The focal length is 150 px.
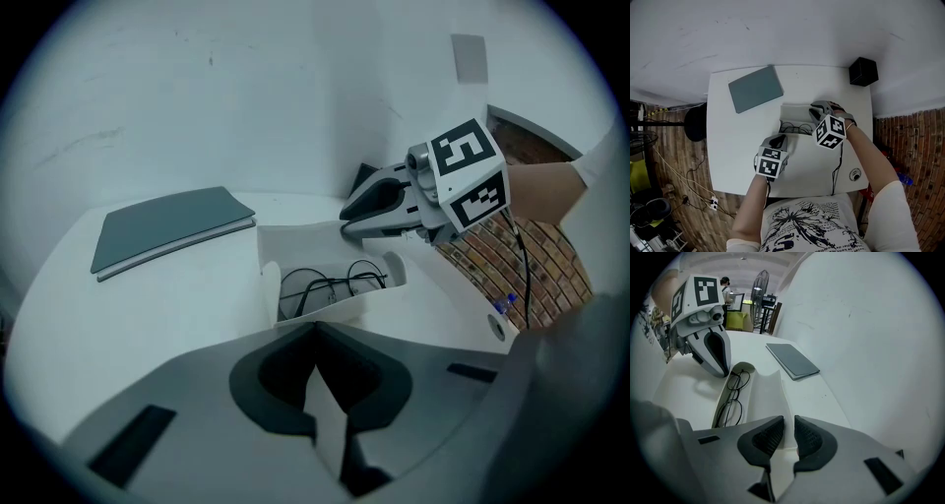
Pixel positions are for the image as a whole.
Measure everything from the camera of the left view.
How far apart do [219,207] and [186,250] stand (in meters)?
0.092

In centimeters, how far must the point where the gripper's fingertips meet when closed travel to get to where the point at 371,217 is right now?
13.0

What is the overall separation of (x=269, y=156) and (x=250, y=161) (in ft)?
0.147

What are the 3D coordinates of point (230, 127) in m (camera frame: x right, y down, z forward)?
(-0.163, -0.237, 0.212)

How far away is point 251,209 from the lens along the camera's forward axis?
0.215 meters

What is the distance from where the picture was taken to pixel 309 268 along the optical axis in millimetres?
172

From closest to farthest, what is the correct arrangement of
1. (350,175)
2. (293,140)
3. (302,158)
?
1. (293,140)
2. (302,158)
3. (350,175)

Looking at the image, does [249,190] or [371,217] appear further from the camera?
[249,190]

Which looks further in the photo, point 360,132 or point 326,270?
point 360,132

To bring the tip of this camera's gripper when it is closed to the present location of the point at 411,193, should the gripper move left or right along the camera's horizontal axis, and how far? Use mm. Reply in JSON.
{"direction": "right", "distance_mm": 101}

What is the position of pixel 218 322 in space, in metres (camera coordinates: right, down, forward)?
(-0.080, 0.058, 0.103)

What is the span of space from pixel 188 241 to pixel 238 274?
0.257 feet

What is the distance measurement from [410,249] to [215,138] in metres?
0.478

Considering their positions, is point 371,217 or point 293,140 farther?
point 293,140

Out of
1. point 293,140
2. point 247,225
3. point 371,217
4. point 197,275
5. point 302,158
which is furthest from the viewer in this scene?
point 302,158

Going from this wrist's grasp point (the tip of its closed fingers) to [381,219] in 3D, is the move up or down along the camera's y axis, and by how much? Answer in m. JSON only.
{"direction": "up", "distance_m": 0.091}

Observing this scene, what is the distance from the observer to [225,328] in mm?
101

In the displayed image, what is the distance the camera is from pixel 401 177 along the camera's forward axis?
0.160m

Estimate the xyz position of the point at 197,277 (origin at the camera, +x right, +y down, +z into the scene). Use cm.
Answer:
(-11.9, 2.6, 12.5)

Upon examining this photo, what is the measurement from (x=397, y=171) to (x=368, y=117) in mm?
308

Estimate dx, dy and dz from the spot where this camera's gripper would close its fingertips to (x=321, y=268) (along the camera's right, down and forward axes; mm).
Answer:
(-2, -33, 66)

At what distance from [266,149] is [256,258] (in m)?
0.252

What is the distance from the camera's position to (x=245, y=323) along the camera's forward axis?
0.110 metres

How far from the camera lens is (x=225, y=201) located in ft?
0.718

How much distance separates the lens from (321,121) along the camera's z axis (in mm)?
281

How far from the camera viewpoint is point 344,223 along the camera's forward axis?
0.679ft

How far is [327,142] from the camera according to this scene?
1.066 feet
